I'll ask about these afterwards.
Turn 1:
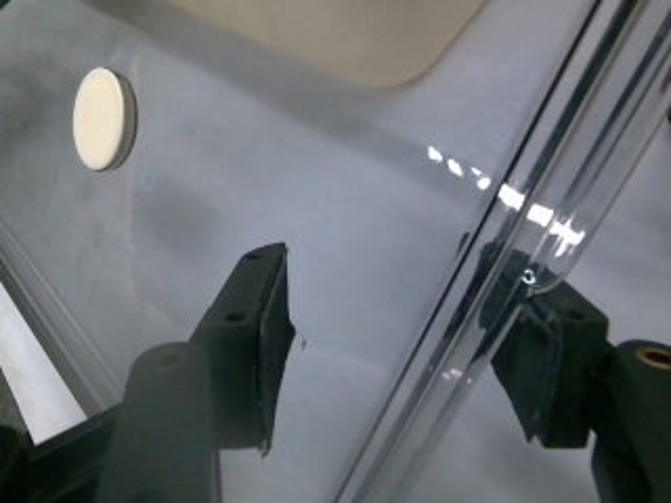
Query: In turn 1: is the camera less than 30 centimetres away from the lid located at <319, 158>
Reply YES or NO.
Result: YES
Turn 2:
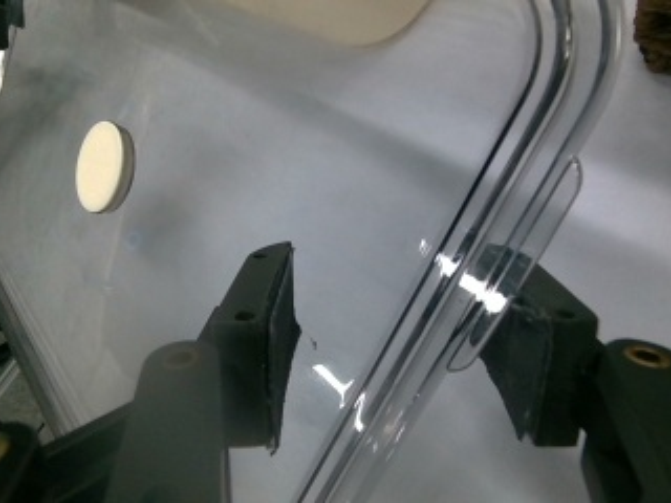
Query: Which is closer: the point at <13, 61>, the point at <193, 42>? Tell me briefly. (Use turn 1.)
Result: Should be the point at <193, 42>.
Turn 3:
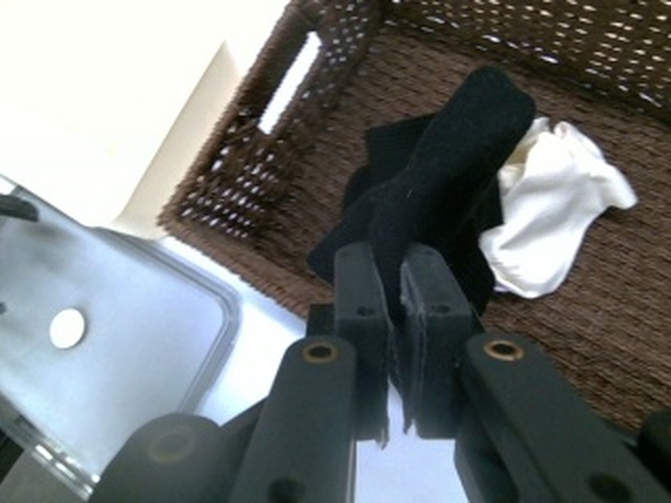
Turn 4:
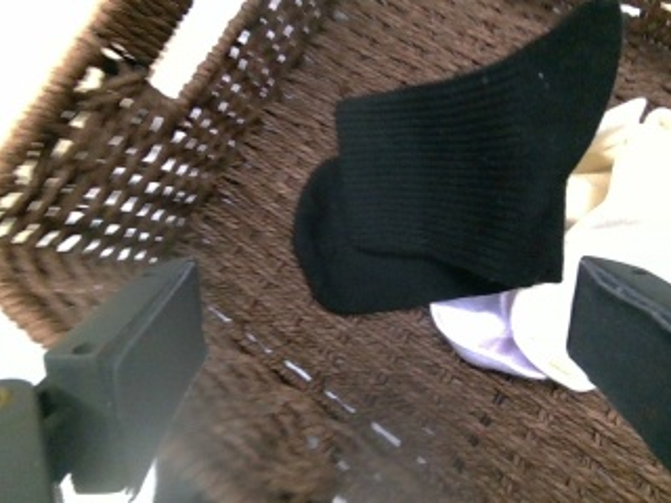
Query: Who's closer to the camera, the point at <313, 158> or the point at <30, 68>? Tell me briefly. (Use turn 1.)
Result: The point at <313, 158> is nearer.
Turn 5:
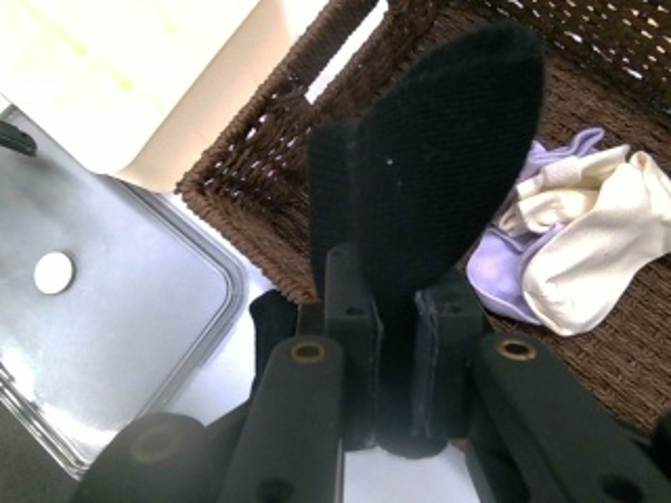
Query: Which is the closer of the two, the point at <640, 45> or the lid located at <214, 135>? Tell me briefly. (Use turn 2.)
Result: The point at <640, 45> is closer to the camera.
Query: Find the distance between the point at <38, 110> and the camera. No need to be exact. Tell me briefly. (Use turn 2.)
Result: The point at <38, 110> sits about 29 centimetres away.
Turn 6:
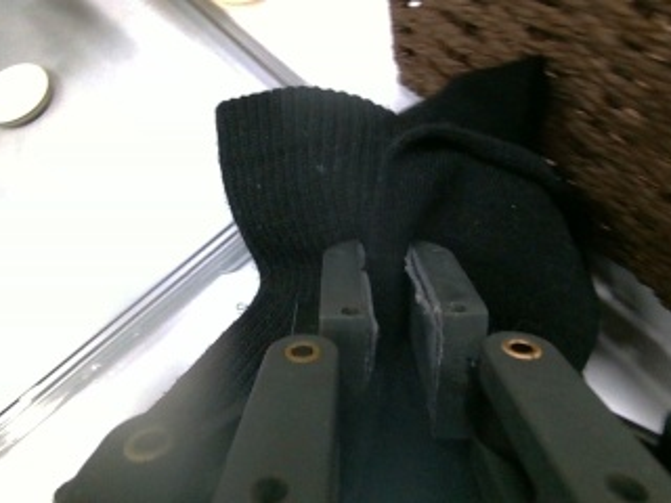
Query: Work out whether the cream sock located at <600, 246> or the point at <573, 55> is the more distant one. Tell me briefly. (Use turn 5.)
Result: the point at <573, 55>
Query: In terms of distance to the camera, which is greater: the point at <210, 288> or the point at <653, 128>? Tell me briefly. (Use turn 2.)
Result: The farther one is the point at <210, 288>.
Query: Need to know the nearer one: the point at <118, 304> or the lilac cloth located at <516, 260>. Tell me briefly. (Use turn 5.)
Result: The lilac cloth located at <516, 260>.
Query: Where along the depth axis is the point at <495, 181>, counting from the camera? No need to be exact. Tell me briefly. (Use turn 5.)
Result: It's roughly 8 centimetres from the lens.
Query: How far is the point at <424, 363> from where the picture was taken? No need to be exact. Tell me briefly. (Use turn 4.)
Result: Close to 22 centimetres.
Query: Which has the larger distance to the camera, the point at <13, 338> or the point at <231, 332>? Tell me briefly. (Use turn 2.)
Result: The point at <13, 338> lies farther out.
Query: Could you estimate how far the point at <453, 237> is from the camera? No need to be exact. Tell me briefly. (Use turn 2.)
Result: About 14 centimetres.
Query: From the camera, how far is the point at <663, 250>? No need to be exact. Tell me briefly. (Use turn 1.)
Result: About 13 centimetres from the camera.
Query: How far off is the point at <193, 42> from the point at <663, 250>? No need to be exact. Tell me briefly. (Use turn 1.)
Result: I'd say 23 centimetres.
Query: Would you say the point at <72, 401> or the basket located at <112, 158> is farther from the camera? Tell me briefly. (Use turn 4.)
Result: The basket located at <112, 158> is the more distant one.
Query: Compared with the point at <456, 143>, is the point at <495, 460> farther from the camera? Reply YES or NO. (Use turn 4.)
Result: YES
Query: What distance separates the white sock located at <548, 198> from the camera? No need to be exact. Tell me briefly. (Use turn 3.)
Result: About 30 centimetres from the camera.
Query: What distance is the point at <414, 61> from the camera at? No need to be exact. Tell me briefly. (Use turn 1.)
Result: Looks like 18 centimetres.
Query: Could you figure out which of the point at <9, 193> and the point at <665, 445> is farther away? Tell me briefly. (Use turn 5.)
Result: Looks like the point at <9, 193>.
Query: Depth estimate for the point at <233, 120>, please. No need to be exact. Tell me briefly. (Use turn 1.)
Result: About 21 centimetres from the camera.
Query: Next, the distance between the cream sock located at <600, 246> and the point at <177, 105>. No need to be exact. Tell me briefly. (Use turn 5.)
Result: My estimate is 29 centimetres.
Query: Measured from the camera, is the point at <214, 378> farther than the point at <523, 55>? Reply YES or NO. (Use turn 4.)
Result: YES
